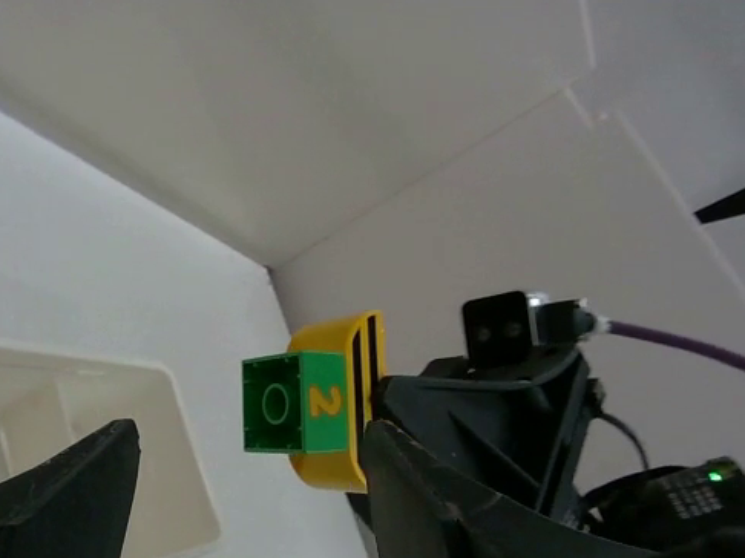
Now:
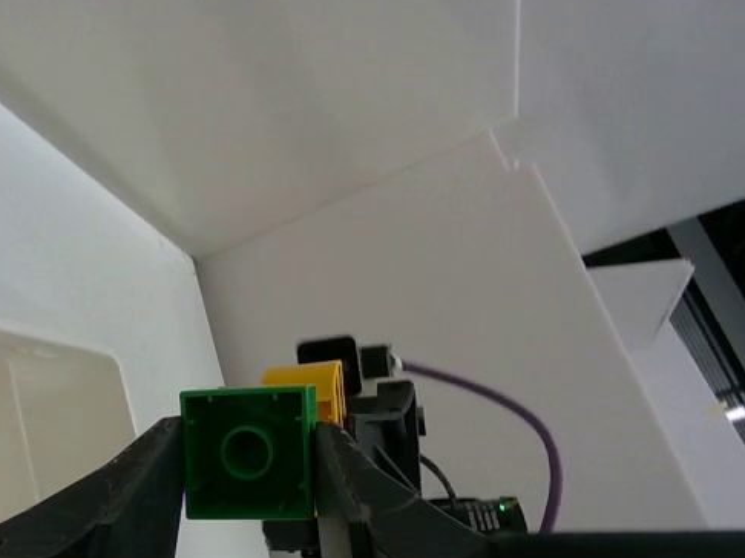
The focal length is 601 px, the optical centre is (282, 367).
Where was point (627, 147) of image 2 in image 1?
[741, 77]
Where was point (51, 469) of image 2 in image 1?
hidden
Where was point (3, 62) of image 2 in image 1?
[56, 103]
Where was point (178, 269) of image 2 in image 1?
[250, 279]
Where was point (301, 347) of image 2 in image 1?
moved
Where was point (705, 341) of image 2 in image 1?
out of view
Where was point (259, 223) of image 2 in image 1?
[329, 222]
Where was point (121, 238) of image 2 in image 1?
[189, 255]
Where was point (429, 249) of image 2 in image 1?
[511, 224]
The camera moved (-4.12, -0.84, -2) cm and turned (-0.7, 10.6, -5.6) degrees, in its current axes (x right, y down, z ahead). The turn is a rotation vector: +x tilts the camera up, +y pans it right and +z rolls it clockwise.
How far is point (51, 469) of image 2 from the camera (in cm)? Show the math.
In image 1: hidden, so can't triangulate
Depth ~ 44.2 cm
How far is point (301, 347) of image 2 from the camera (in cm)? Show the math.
In image 1: it moved, so can't triangulate
Depth ~ 39.9 cm
